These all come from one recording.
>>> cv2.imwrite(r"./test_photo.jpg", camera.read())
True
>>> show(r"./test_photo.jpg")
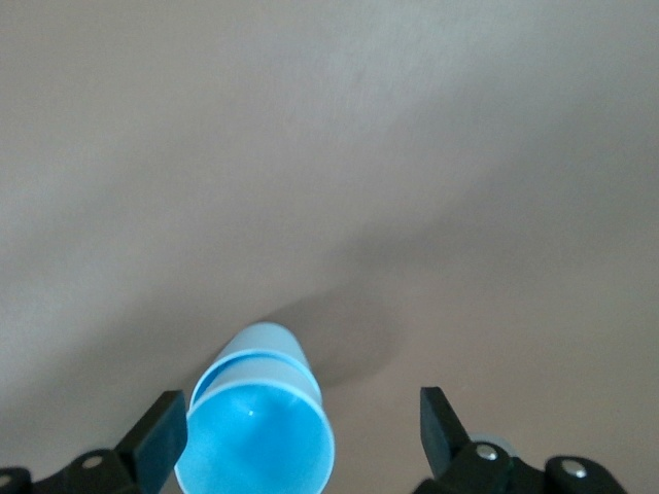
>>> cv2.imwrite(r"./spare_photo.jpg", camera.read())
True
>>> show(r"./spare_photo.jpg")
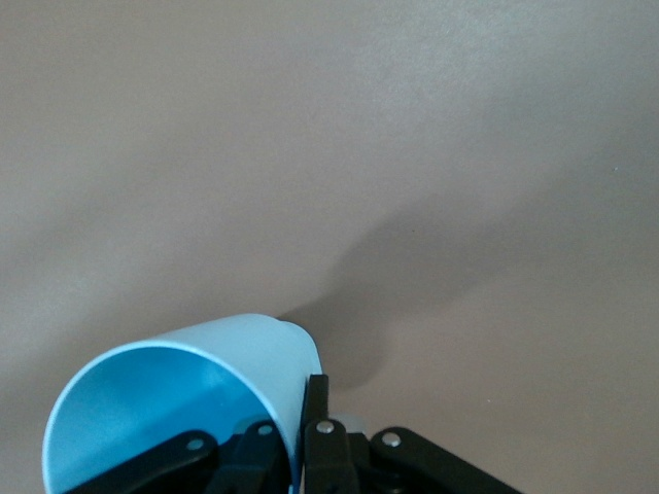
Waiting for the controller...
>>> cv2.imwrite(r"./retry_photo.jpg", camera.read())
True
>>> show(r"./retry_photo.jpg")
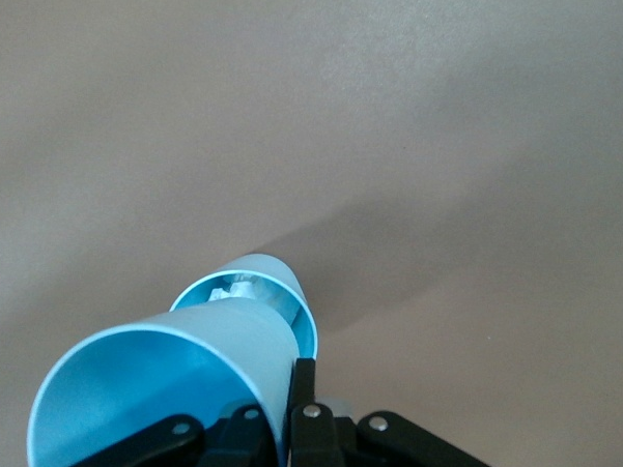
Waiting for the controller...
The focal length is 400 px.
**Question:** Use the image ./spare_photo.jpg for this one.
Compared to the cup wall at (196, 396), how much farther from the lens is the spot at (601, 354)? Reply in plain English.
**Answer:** It's 115 millimeters deeper.

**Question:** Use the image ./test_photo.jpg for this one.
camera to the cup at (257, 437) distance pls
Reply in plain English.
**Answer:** I'd estimate 256 millimeters.

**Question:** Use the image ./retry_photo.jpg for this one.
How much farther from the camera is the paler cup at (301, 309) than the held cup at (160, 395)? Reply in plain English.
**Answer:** 97 millimeters more distance.

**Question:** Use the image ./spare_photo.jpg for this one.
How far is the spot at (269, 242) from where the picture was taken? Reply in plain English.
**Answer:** 295 millimeters.

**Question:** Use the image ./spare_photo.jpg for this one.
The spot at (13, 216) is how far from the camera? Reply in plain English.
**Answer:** It's 296 millimeters away.

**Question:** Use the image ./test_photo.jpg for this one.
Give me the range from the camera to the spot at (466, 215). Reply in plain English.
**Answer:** I'd say 308 millimeters.

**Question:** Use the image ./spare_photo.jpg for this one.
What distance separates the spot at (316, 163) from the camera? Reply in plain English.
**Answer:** The depth is 287 millimeters.

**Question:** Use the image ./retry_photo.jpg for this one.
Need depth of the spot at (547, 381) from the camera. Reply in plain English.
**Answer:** Its depth is about 287 millimeters.

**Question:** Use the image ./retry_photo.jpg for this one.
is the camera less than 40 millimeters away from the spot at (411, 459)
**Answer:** nope

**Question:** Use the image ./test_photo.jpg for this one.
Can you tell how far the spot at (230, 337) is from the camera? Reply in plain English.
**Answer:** The camera is 301 millimeters from the spot at (230, 337).

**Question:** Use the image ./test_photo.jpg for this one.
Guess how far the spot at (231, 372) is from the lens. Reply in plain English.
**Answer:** Roughly 214 millimeters from the viewpoint.

